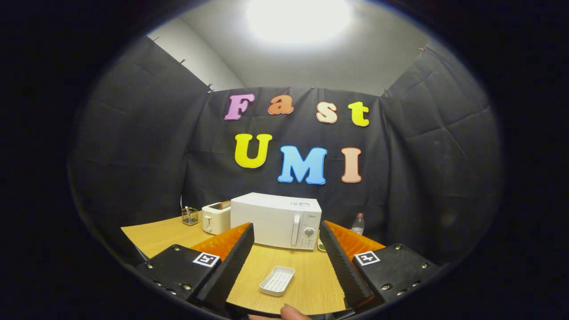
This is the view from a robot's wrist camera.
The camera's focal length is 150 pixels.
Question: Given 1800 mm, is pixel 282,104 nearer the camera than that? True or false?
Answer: True.

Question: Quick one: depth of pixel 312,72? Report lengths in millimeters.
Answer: 2113 mm.

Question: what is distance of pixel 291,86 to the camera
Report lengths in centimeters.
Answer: 121.4 cm.

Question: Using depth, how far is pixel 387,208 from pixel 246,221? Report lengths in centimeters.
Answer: 94.5 cm.

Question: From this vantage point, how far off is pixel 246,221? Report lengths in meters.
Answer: 0.578 m.

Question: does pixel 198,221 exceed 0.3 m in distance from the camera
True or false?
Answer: True.

